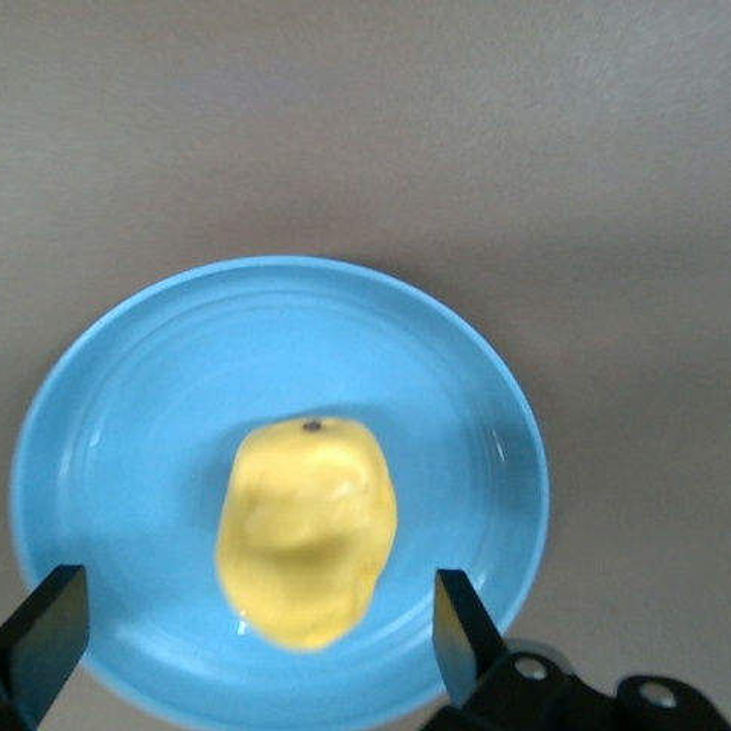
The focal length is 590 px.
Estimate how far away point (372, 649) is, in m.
0.248
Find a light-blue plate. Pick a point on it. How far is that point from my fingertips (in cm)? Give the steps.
Where the fingertips would meet: at (266, 582), depth: about 16.4 cm
Light-blue plate: at (235, 346), depth: about 22.0 cm
Forward = object depth - fingertip depth = 22.0 - 16.4 = 5.6 cm
Right of the fingertips: about -1.5 cm
Down from the fingertips: about -6.8 cm
Total distance = sqrt(forward^2 + right^2 + down^2) = sqrt(5.6^2 + (-1.5)^2 + (-6.8)^2) = 8.9 cm
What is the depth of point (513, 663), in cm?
10.6
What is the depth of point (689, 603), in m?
0.256
